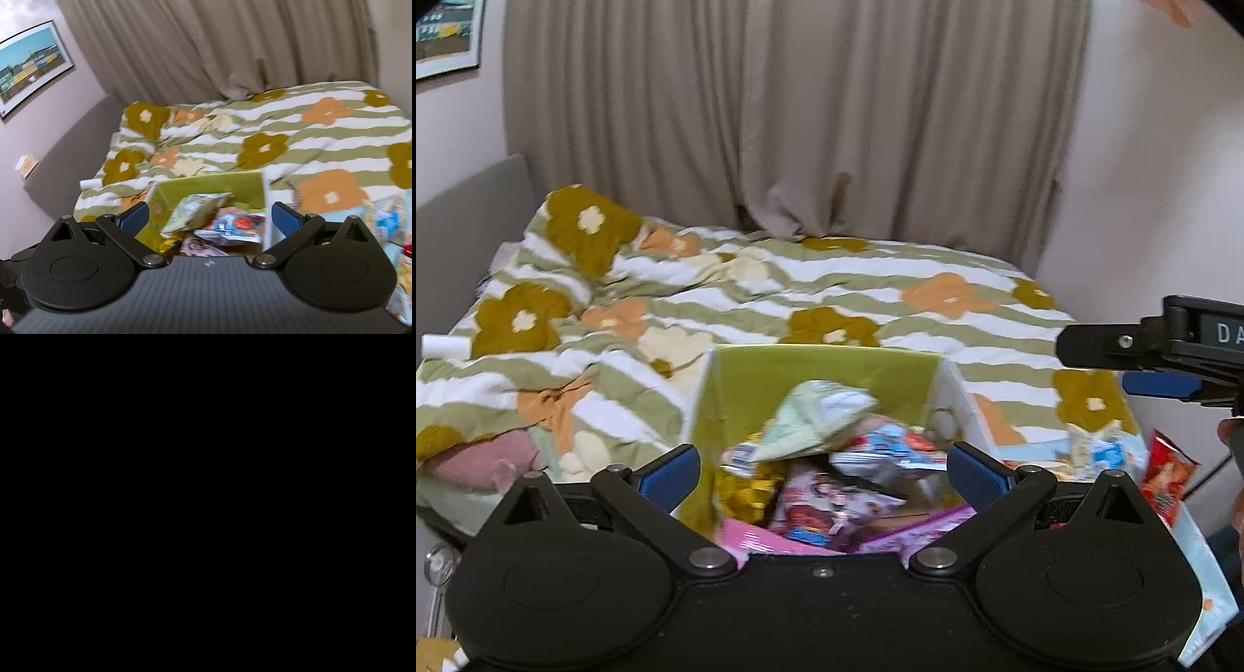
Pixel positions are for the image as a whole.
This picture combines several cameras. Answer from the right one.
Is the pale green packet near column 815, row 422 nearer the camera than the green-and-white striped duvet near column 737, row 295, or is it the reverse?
pale green packet

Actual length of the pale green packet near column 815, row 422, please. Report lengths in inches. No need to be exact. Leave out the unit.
4

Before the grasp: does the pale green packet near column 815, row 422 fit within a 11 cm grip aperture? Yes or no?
yes

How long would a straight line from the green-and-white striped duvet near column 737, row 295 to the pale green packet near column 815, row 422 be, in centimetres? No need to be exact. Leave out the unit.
74

